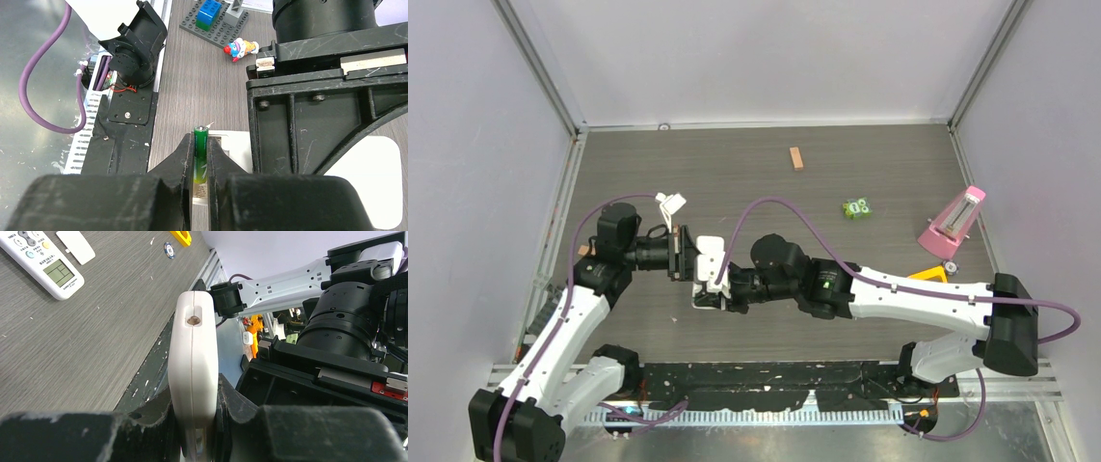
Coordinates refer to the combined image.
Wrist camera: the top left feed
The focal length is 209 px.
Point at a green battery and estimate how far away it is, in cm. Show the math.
Location: (200, 136)
Edges: (200, 184), (201, 125)
Apparent size = sqrt((201 - 200)**2 + (184 - 125)**2) = 59 px
Real size ~ 3.9 cm
Depth = focal length * real size / apparent size = 209 * 3.9 / 59 = 13.8 cm
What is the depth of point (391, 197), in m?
0.12
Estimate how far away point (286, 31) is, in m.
0.13
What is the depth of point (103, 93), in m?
0.38
